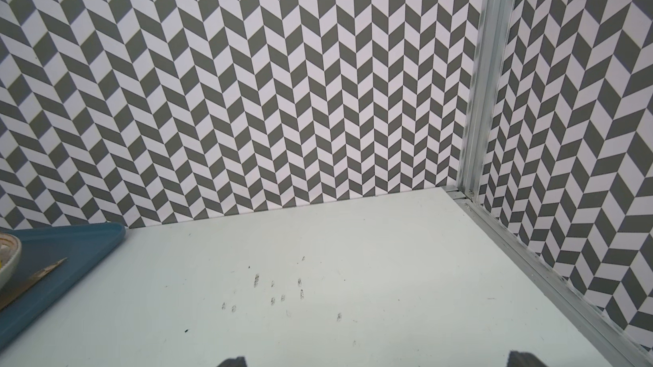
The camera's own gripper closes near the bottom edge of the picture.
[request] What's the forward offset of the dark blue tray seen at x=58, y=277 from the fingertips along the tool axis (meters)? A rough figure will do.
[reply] around 0.19 metres
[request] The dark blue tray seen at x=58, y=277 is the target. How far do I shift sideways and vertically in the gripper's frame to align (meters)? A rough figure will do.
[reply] left 0.35 metres, down 0.13 metres
